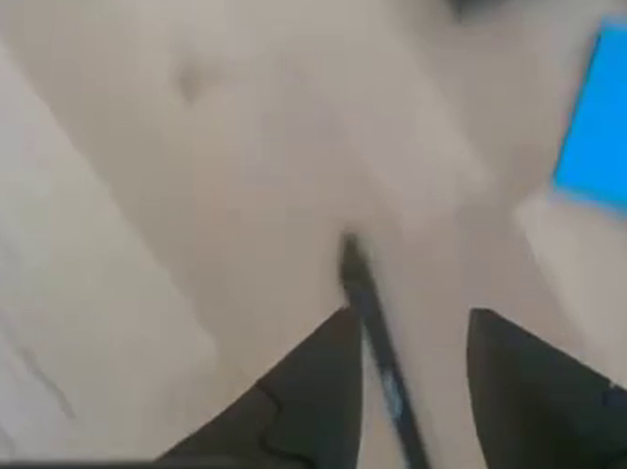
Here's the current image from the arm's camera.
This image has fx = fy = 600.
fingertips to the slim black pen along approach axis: 13.2 cm
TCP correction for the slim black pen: 0.1 cm to the left, 9.9 cm down
